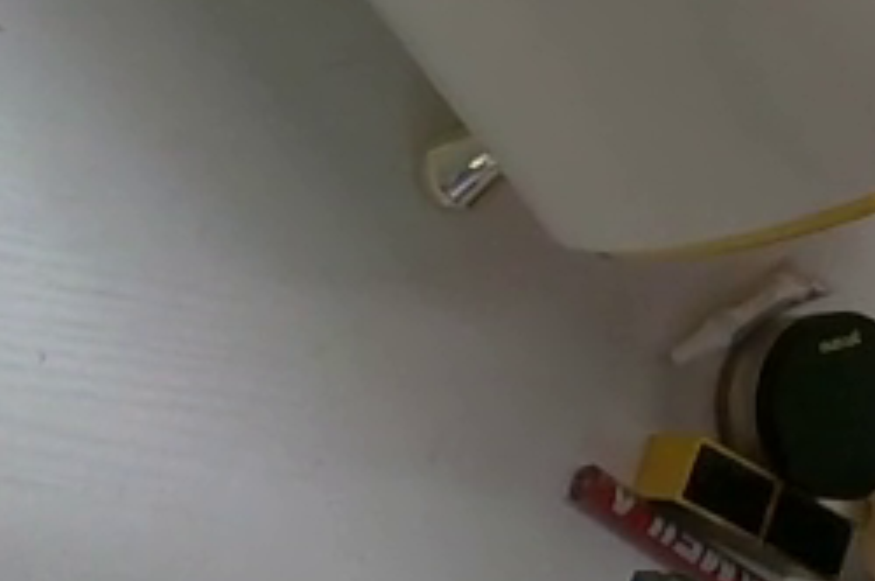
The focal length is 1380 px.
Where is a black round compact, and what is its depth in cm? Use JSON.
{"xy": [817, 386], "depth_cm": 44.1}
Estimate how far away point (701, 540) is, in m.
0.44
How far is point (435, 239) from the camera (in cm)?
41.1
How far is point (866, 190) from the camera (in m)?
0.24
